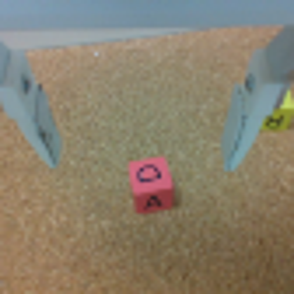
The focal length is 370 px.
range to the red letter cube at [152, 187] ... 31.9 centimeters.
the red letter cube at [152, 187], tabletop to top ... 3.4 centimeters.
